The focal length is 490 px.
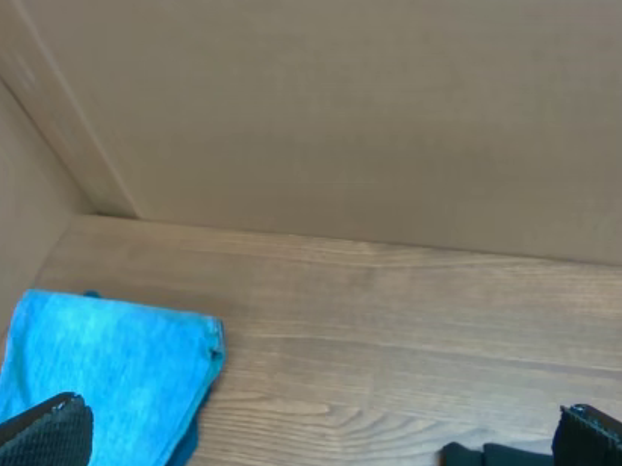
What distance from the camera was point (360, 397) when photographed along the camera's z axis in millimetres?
601

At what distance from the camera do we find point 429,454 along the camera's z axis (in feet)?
1.81

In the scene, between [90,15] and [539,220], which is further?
[539,220]

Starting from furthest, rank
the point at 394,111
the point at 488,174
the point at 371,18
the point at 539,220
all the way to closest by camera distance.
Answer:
the point at 539,220, the point at 488,174, the point at 394,111, the point at 371,18

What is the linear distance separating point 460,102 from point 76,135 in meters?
0.50

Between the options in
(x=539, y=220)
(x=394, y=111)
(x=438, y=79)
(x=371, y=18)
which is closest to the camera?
(x=371, y=18)

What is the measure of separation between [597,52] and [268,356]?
1.643 ft

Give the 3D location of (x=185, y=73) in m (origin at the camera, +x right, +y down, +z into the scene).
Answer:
(-0.138, -0.176, 0.553)

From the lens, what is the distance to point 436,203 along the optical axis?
648 millimetres

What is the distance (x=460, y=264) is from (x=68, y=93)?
563 millimetres

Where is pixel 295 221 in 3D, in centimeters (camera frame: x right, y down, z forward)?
(-2.2, -1.7, 73.8)

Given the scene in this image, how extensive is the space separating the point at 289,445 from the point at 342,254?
0.28m

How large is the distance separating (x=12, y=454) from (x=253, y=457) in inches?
21.51

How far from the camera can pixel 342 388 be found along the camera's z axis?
0.61 m

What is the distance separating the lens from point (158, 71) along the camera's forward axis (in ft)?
1.83

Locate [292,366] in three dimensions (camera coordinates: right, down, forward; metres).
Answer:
(-0.023, 0.174, 0.634)

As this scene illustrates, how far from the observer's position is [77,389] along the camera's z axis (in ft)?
1.80

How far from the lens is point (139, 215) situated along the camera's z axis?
0.80 meters

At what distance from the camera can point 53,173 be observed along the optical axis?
30.16 inches

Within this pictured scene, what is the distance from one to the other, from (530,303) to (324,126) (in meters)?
0.37

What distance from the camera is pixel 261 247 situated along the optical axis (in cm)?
75.6

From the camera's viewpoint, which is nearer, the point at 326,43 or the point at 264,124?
the point at 326,43

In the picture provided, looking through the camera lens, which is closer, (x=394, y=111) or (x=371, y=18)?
(x=371, y=18)
